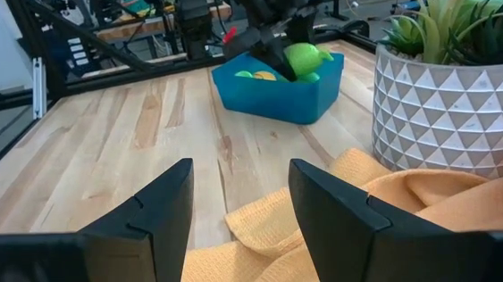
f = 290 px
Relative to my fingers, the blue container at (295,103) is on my right.
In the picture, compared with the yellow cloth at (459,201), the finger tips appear higher.
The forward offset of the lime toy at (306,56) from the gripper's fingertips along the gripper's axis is 323 mm.
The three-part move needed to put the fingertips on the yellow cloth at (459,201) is 177 mm to the right, 83 mm down and 95 mm forward.
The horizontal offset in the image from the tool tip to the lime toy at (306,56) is 110 mm to the right.
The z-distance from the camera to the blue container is 402 mm.
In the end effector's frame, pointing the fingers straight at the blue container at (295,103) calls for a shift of 91 mm to the right and 61 mm down.
